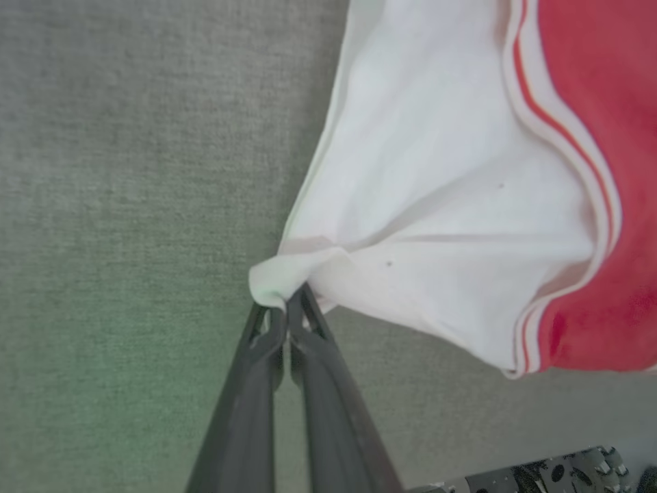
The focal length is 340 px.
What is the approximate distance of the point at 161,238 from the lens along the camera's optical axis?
91 millimetres

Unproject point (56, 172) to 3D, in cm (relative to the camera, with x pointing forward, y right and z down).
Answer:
(8.1, -7.3, -2.0)

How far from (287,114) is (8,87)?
0.075 meters

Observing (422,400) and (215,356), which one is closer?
(215,356)

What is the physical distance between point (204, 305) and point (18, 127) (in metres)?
0.070

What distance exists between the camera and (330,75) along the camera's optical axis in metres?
0.101

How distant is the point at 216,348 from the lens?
100 millimetres

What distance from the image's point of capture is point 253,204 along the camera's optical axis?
9.7cm

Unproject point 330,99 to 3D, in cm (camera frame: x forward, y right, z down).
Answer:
(10.0, 0.1, -4.4)

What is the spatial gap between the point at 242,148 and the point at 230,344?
5.9 centimetres

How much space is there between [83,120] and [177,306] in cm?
5.7

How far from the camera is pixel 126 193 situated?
0.087 m

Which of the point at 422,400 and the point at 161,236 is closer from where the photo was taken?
the point at 161,236

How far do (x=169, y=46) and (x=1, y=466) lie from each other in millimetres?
132

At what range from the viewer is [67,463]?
0.300 feet

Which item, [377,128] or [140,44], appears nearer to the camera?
[140,44]

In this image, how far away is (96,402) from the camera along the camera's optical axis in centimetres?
9.1

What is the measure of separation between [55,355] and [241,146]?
8.0 centimetres

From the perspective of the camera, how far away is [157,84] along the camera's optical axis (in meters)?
0.086

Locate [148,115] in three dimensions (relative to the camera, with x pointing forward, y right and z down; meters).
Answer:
(0.086, -0.050, -0.036)

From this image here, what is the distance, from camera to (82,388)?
8.9 cm
